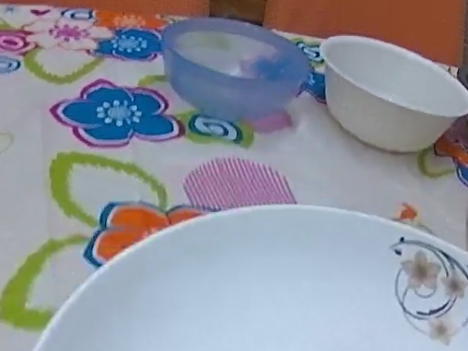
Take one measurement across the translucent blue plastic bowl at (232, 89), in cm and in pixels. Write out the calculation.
Real size ~ 8.8 cm
Opposite edges: (163, 50), (299, 90)
Size in the image = sqrt((299 - 163)**2 + (90 - 50)**2) = 142 px
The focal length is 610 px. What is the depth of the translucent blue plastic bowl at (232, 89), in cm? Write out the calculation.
Distance = focal length * real size / size in the image = 610 * 8.8 / 142 = 37.8 cm
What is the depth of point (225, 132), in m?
0.381
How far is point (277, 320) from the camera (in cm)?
17.9
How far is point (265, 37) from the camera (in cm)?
41.3
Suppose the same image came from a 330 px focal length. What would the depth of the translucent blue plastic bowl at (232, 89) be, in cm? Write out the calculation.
Distance = focal length * real size / size in the image = 330 * 8.8 / 142 = 20.5 cm
